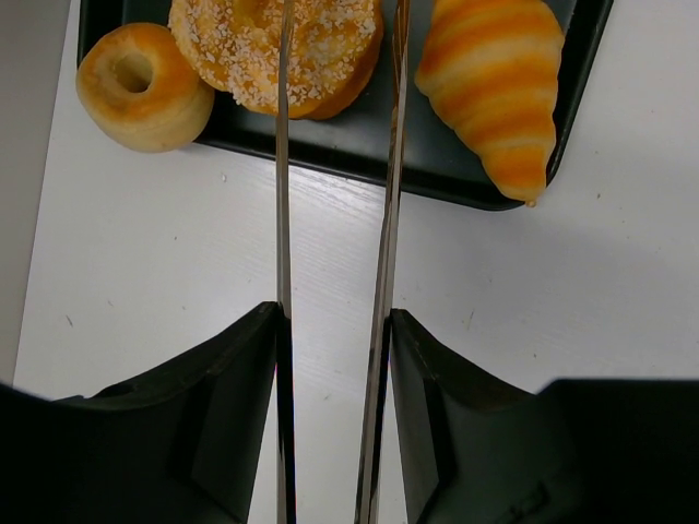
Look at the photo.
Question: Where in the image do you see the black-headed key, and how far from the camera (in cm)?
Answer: Not found.

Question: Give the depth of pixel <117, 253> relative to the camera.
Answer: Roughly 36.1 cm.

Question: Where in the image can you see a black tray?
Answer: <371, 153>

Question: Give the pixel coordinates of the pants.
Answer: No pants visible.

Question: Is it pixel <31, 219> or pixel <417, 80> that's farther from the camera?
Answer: Pixel <31, 219>.

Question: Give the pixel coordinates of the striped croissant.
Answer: <497, 87>

